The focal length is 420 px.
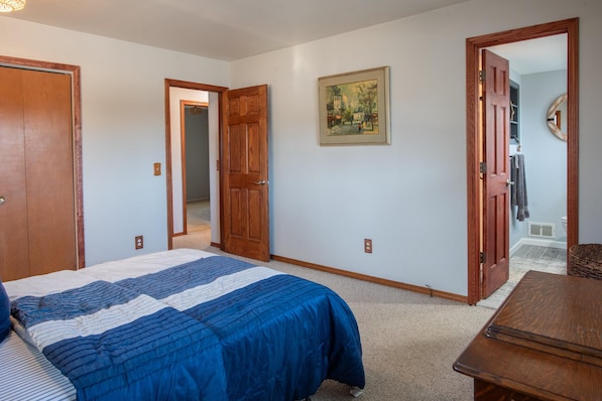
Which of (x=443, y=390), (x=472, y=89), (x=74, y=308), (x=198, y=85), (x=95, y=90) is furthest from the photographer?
(x=198, y=85)

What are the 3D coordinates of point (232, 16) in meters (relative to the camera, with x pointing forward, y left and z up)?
(3.46, 0.56, 1.51)

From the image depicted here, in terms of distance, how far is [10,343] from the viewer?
4.72ft

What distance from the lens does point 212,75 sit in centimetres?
495

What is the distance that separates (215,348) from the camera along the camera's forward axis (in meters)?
1.45

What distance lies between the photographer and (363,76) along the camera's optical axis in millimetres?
3812

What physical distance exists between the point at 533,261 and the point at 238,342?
4.26m

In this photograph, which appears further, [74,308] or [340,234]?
[340,234]

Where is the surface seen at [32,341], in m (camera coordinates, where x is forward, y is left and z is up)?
(1.40, 0.89, -0.47)

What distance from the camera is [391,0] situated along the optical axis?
3.12m

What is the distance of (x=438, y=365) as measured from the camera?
2387mm

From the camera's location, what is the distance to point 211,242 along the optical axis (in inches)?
226

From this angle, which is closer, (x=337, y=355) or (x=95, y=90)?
(x=337, y=355)

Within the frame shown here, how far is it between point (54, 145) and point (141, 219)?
3.43ft

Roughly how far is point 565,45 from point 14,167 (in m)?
5.24

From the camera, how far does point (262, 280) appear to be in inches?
80.9

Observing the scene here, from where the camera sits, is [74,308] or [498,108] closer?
[74,308]

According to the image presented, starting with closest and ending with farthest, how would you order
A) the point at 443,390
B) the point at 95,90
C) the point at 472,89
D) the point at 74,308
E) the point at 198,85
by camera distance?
1. the point at 74,308
2. the point at 443,390
3. the point at 472,89
4. the point at 95,90
5. the point at 198,85

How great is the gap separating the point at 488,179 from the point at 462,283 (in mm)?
866

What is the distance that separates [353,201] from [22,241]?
295 centimetres

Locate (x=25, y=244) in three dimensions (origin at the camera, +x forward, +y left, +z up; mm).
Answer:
(3644, 2377, -380)

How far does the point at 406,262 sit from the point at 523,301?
2.72 meters

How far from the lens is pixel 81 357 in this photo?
126cm
